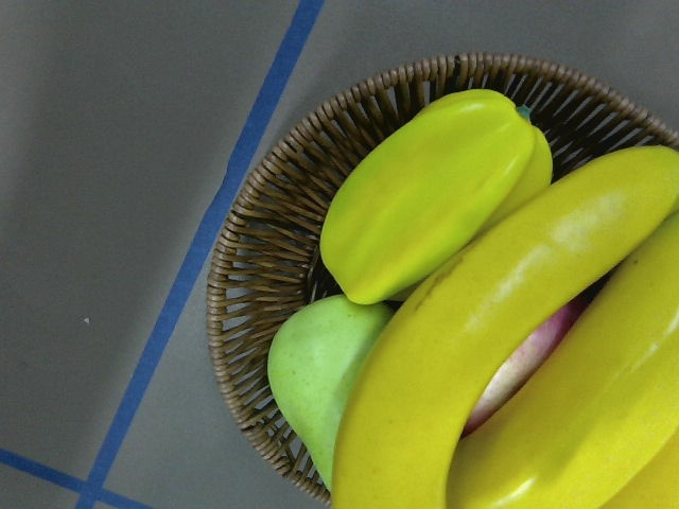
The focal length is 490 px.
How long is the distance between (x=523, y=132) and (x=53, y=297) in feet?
0.81

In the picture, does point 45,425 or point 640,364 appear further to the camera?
point 45,425

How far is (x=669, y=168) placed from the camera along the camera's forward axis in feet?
0.53

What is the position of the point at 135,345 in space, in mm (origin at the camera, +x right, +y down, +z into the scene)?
(-113, 51, 271)

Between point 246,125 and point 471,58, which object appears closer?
point 471,58

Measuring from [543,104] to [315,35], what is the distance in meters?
0.11

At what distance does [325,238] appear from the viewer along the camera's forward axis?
0.20 meters

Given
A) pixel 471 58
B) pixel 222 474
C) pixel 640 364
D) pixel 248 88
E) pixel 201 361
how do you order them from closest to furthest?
pixel 640 364
pixel 471 58
pixel 248 88
pixel 201 361
pixel 222 474

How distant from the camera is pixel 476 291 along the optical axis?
0.15 metres

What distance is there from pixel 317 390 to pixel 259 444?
0.219 feet

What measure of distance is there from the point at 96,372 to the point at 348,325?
168 millimetres

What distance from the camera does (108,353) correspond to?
0.27 m

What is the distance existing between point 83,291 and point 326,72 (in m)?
0.17

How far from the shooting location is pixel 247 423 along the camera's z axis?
23.1 cm

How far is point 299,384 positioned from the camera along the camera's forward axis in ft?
0.63

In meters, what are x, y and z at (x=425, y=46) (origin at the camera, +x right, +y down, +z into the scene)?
(0.040, -0.097, 0.229)

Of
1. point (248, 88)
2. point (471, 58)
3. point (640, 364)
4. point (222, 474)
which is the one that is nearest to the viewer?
point (640, 364)

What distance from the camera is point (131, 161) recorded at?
24.3 centimetres

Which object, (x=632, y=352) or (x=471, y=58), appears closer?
(x=632, y=352)

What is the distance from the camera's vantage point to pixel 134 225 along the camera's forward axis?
25.2cm

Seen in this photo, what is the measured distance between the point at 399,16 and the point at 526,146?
101 millimetres

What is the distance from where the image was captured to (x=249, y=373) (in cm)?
23.8

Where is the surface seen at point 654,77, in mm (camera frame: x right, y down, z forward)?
(152, -84, 235)
